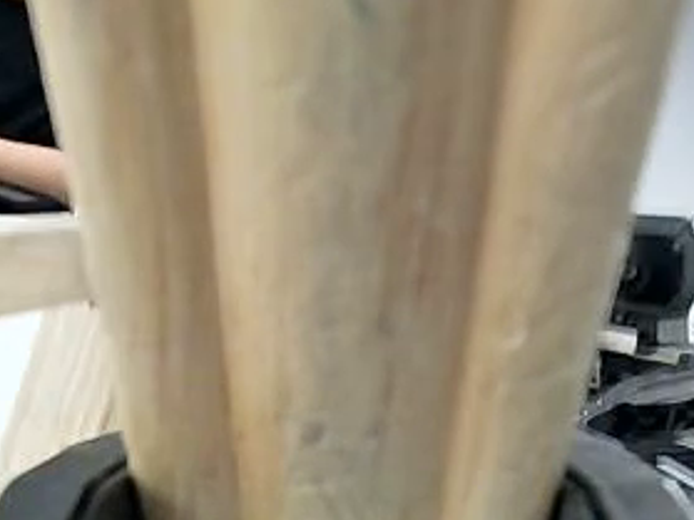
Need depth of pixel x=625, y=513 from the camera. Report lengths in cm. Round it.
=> 7
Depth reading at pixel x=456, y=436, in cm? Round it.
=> 7
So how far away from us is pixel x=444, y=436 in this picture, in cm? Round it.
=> 7
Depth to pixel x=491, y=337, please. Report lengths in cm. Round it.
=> 6
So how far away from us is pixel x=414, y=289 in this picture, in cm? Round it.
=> 6
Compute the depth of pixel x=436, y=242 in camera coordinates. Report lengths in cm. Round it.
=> 6
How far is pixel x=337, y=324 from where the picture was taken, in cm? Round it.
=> 6
